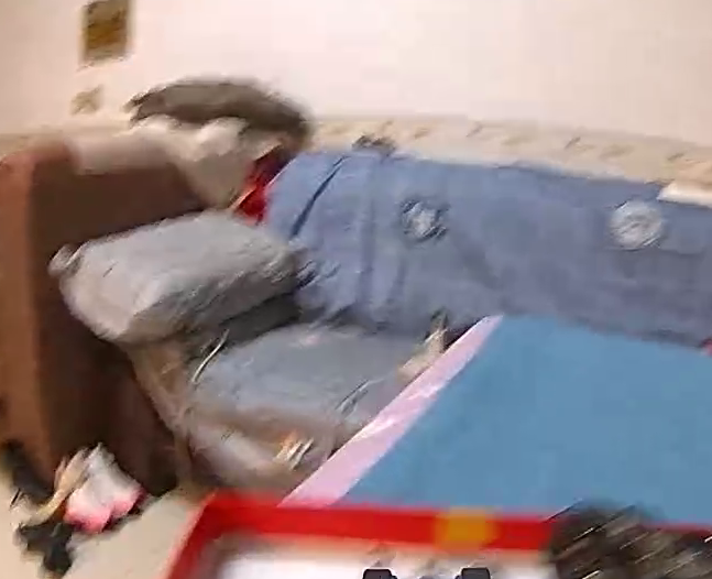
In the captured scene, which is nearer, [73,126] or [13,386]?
[13,386]

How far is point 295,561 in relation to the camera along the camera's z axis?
12.14 inches

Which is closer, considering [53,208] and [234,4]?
[53,208]

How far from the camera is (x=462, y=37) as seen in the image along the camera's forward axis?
200.7 centimetres

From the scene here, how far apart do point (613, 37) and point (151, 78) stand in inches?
69.62

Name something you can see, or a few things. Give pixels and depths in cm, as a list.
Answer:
- red tray (367, 525): 31.6 cm

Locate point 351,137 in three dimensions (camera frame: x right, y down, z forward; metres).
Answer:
(-0.021, -0.516, 2.253)

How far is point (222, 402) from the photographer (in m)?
1.50

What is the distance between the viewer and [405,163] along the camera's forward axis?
6.516 feet

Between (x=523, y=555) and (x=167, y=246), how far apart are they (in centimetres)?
153.2

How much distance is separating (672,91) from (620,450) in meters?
1.63

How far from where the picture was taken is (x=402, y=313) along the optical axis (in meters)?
1.82

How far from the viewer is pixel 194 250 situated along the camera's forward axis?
173.2cm

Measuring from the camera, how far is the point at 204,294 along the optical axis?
1.63m

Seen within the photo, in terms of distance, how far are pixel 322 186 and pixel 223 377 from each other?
0.74 metres

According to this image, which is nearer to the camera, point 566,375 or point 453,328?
point 566,375

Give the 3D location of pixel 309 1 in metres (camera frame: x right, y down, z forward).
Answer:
(-0.178, -1.013, 2.225)

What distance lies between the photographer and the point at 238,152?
2075 mm
